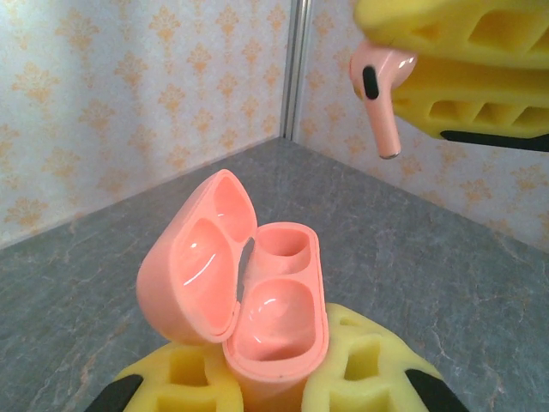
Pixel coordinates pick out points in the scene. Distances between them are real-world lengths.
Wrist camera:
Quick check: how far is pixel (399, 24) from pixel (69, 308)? approximately 489 millimeters
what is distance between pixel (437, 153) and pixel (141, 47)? approximately 603 millimeters
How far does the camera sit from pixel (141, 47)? approximately 552 millimeters
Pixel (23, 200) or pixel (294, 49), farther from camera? pixel (294, 49)
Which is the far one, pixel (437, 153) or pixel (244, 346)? pixel (437, 153)
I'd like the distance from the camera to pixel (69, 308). approximately 431 millimeters
